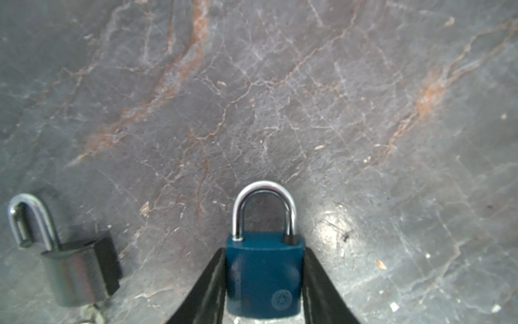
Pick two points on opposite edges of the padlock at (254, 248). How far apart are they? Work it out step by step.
Physical size: about 3.6 cm
Edges: (226, 247), (303, 252)
Size in the image = sqrt((303 - 226)^2 + (252 - 247)^2) = 77 px
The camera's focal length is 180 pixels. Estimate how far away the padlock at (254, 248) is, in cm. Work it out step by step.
Depth = focal length * physical size / size in the image = 180 * 3.6 / 77 = 8.4 cm
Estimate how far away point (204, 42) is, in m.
0.086
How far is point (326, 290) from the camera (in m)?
0.067
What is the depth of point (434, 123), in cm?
8.7
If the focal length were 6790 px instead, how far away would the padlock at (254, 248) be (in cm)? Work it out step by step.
Depth = focal length * physical size / size in the image = 6790 * 3.6 / 77 = 317.5 cm
